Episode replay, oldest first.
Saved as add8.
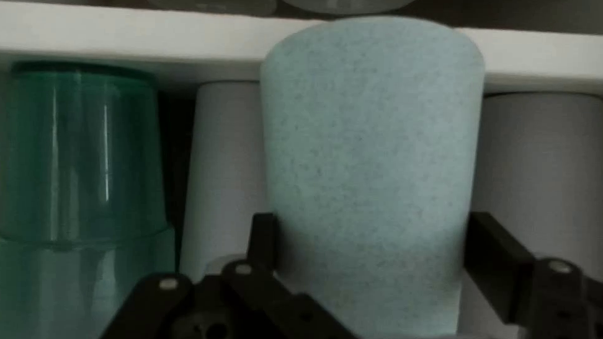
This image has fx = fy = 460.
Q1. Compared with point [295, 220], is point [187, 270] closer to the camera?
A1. no

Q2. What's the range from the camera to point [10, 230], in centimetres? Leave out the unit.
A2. 19.9

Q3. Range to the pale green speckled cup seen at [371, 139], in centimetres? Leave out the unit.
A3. 13.3

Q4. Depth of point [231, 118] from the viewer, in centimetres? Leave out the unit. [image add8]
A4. 23.9

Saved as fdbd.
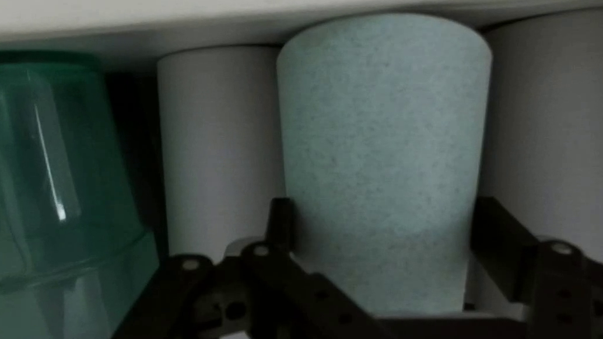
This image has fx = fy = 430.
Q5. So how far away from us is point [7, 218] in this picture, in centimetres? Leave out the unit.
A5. 15.5

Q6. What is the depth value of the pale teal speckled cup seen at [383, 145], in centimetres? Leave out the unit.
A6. 13.1

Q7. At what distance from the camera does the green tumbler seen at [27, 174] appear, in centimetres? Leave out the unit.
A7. 15.8

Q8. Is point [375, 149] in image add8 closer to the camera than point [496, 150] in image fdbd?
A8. yes

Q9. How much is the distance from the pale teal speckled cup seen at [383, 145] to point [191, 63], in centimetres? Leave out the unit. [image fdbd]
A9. 9.9

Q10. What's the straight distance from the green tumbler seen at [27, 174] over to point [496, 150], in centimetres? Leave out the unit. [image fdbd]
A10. 19.9

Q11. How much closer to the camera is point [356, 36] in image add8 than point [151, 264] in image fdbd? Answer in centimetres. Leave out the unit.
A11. 6.3

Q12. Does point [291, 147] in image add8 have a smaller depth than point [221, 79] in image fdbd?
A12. yes

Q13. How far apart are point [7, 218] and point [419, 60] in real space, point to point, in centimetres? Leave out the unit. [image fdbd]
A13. 15.3

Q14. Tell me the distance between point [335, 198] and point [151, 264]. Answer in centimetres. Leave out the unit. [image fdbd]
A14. 10.3

